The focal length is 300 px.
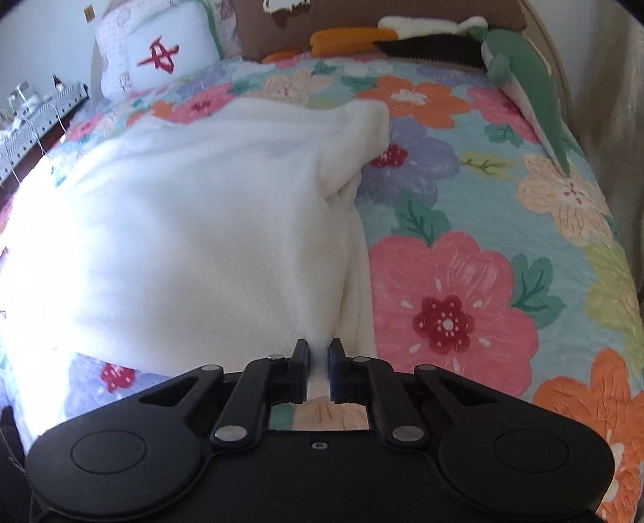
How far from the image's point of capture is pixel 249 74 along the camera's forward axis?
0.53 m

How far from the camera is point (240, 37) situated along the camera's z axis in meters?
0.55

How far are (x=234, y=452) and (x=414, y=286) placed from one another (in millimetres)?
194

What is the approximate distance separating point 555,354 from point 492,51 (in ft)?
1.55

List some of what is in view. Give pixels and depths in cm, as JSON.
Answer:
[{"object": "floral quilt", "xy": [463, 281], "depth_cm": 21.6}, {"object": "green plush toy", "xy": [528, 88], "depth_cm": 27.9}, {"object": "orange plush", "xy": [342, 39], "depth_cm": 41.9}]

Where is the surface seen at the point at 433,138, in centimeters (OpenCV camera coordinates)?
(14.2, -17.4, 32.1)

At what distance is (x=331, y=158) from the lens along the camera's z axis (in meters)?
0.19

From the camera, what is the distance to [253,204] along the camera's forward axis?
199 mm

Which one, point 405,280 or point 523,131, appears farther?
point 523,131

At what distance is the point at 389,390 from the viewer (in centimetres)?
7.6

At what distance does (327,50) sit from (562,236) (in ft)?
1.74

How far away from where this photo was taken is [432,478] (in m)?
0.04

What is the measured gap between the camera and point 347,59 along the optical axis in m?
0.47

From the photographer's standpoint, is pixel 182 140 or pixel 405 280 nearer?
pixel 405 280

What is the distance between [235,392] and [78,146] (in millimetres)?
955

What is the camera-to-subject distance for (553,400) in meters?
0.15

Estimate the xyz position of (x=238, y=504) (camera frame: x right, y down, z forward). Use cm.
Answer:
(-1.3, 3.7, 3.8)

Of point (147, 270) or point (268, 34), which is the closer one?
point (147, 270)
